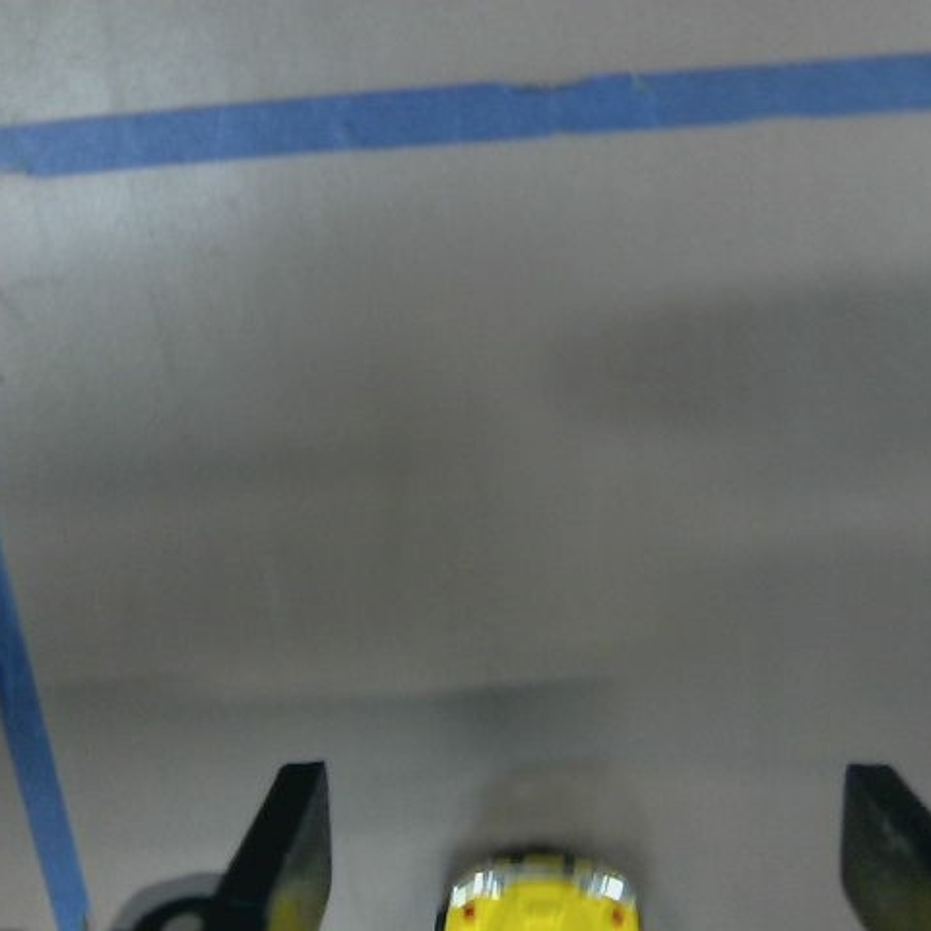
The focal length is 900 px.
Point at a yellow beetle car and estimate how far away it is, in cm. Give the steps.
Position in the image: (524, 891)
Opposite edges: (450, 891), (633, 891)
Size in the image = 633 - 450 = 183 px
Actual size: about 4.5 cm
Distance = focal length * actual size / size in the image = 900 * 4.5 / 183 = 22.1 cm
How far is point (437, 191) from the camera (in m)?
0.184
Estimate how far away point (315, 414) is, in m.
0.197
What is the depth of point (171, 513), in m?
0.204
